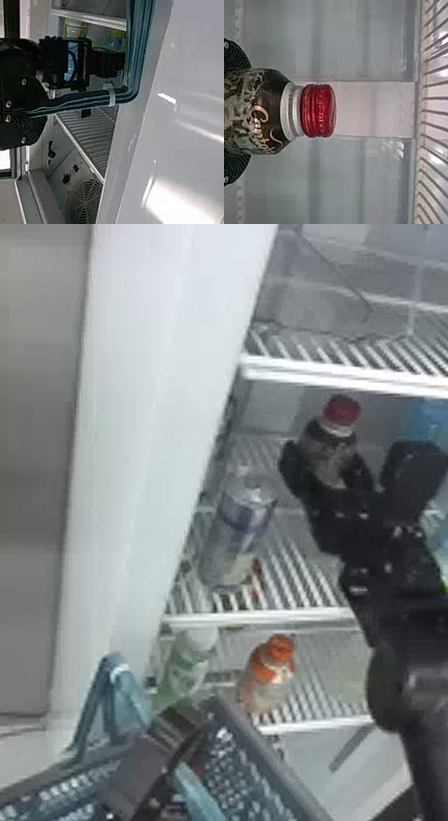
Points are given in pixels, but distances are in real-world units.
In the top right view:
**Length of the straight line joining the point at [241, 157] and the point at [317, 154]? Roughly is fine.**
8 inches.

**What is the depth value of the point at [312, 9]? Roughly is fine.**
13 inches.

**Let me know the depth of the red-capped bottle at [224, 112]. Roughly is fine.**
5 inches.

